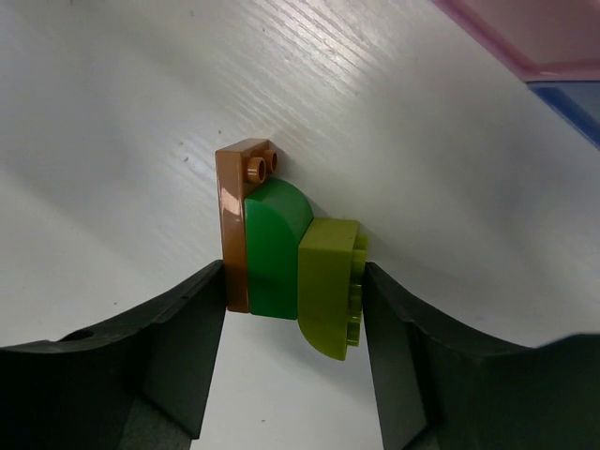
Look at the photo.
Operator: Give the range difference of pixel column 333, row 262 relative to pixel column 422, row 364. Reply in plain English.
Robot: by 60 mm
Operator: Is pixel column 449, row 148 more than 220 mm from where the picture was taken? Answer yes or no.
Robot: no
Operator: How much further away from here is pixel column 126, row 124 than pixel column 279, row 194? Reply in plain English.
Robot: Roughly 22 mm.
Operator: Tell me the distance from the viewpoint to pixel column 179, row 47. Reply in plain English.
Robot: Pixel column 179, row 47 sits about 144 mm away.
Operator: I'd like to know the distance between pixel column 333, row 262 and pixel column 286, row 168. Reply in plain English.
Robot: That's roughly 47 mm.
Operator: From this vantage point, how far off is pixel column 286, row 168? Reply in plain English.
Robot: Approximately 152 mm.
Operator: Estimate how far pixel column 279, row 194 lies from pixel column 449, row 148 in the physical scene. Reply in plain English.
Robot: That's roughly 65 mm.
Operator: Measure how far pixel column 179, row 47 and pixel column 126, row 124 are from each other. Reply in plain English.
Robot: 42 mm
